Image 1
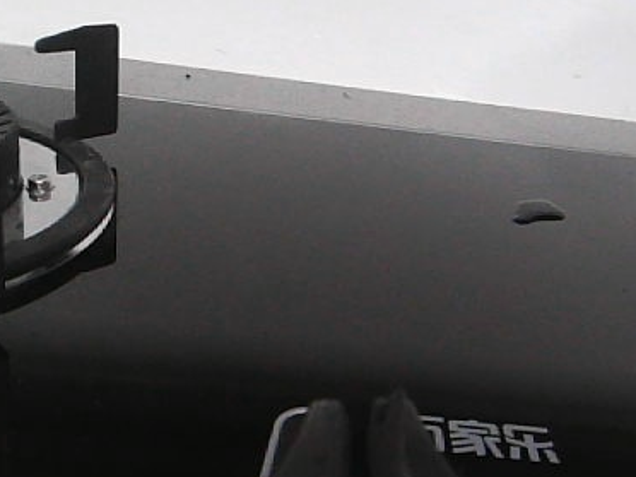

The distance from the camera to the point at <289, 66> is 55 centimeters.
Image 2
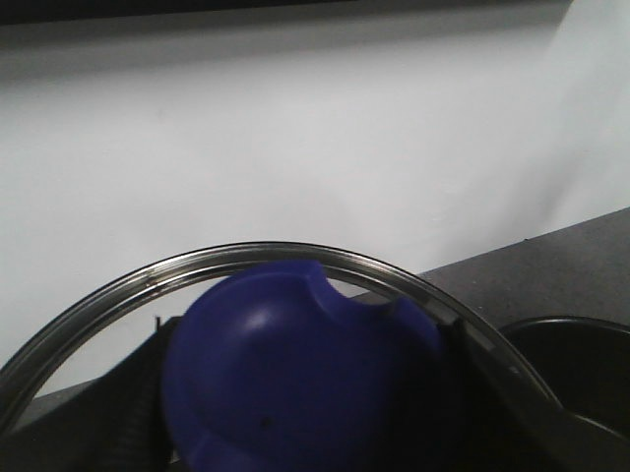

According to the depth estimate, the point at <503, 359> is 18 centimeters from the camera.
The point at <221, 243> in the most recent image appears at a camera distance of 40 centimeters.
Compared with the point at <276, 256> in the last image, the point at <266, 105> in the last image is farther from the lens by 15 centimeters.
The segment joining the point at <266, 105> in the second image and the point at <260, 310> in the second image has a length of 27 centimeters.
